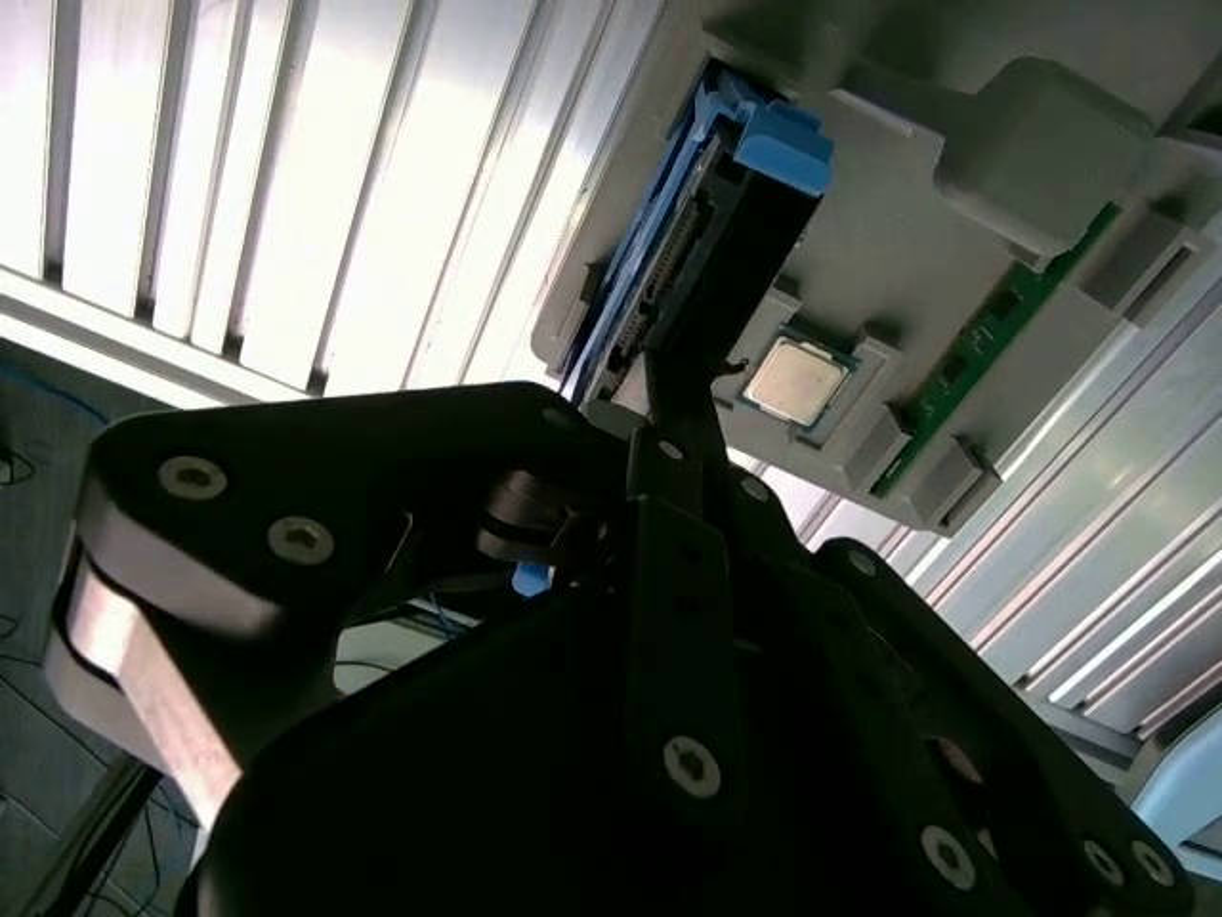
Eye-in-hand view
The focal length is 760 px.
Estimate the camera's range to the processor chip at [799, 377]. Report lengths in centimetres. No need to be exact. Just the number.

30

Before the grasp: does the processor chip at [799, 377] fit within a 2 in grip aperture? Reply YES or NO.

YES

